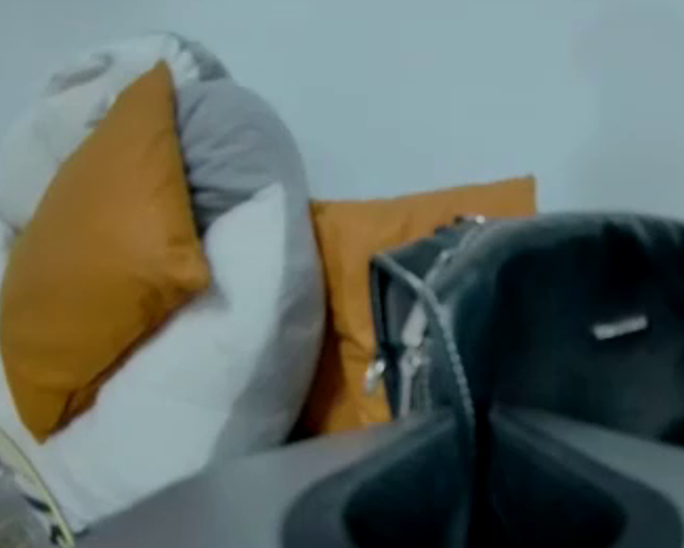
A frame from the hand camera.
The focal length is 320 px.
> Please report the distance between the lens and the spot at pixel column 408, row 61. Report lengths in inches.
approximately 18.9 in
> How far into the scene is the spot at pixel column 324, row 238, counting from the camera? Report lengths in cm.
approximately 42.7 cm
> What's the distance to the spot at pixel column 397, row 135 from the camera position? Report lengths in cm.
approximately 53.2 cm
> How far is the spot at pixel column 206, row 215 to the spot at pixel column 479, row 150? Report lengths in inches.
approximately 16.4 in
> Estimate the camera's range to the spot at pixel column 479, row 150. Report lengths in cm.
approximately 47.8 cm
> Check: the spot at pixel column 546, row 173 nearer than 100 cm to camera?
yes
